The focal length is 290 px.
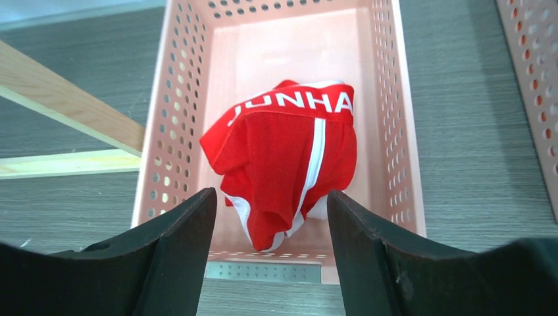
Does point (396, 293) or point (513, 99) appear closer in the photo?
point (396, 293)

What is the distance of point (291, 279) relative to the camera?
7.23 inches

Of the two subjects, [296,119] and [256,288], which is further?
[256,288]

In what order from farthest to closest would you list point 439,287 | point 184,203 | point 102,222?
point 102,222, point 184,203, point 439,287

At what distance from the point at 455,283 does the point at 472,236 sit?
0.240 m

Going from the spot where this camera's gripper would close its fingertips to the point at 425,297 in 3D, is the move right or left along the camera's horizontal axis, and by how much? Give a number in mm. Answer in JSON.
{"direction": "right", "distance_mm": 33}

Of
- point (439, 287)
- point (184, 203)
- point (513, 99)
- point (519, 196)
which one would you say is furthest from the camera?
point (513, 99)

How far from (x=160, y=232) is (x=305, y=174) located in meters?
0.127

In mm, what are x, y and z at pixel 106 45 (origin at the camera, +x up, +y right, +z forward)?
(165, -240, 400)

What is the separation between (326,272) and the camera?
181 millimetres

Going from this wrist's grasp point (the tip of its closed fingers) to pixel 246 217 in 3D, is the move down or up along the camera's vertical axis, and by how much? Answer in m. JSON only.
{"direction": "down", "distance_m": 0.032}

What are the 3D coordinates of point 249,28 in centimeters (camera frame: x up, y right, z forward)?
(16.2, -3.2, 34.7)

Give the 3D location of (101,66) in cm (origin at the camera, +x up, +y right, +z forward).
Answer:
(13.2, -24.2, 39.1)

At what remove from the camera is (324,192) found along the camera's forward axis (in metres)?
0.221

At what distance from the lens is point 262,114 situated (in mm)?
200

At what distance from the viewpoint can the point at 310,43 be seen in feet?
1.062

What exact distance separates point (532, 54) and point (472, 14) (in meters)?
0.085

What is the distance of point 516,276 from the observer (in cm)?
3.8

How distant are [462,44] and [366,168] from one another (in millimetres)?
166

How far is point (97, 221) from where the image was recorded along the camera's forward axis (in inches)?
12.71

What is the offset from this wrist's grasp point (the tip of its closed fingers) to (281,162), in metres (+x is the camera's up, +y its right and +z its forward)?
(0.018, 0.007, 0.043)

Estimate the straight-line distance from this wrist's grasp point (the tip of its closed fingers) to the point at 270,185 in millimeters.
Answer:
41

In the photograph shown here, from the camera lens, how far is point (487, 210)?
0.799 ft

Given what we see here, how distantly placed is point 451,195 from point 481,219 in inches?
1.17

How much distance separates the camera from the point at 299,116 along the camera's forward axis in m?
0.208

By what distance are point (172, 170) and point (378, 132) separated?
0.658 feet

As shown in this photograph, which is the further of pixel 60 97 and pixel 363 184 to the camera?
pixel 363 184
